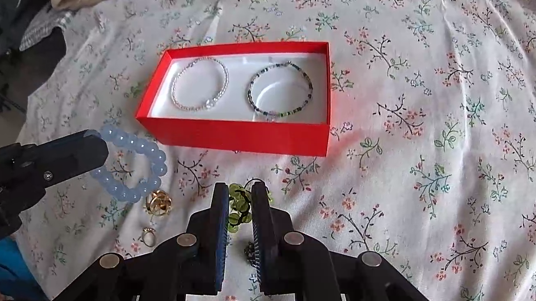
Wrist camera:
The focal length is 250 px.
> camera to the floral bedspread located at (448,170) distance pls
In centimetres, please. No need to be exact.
17cm
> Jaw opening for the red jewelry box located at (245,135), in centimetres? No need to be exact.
11cm
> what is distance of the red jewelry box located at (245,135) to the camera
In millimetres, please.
219mm
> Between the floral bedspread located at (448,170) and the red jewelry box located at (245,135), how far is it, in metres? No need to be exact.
0.20m
